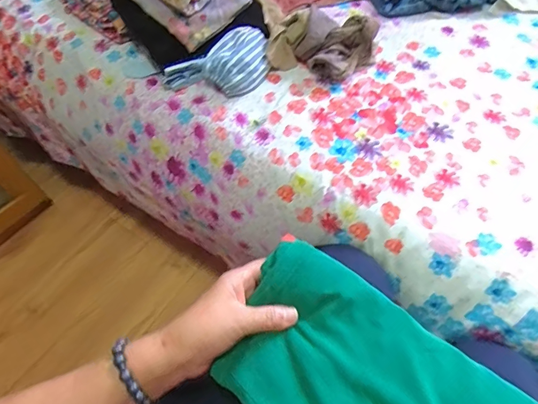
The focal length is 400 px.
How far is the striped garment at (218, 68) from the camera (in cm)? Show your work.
Edge pixels: (169, 88), (263, 34)
Real span ~ 18.5 cm
Apparent span = sqrt((263 - 169)**2 + (88 - 34)**2) = 108 px
Distance from the camera = focal length * real span / apparent span = 400 * 18.5 / 108 = 68.5 cm
